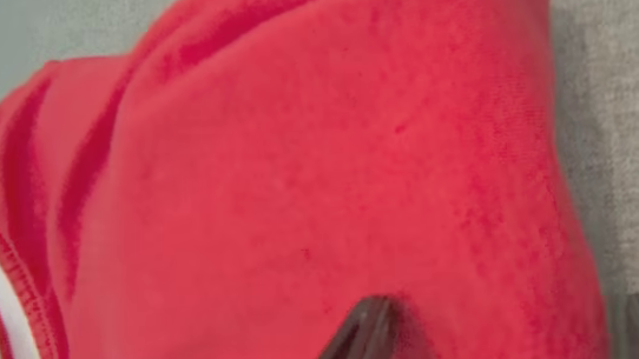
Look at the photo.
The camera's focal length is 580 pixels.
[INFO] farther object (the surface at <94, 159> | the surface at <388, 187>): surface at <94, 159>
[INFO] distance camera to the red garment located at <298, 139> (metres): 0.114
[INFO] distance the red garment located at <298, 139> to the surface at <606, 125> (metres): 0.058
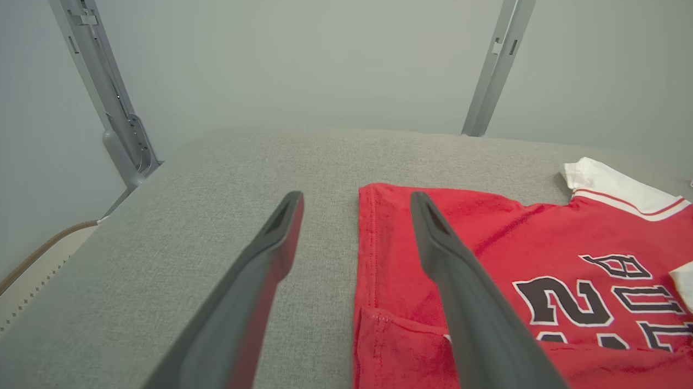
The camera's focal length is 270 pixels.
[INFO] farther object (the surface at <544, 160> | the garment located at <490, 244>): surface at <544, 160>
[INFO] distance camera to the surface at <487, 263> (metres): 0.243
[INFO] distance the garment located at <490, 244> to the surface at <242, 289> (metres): 0.252
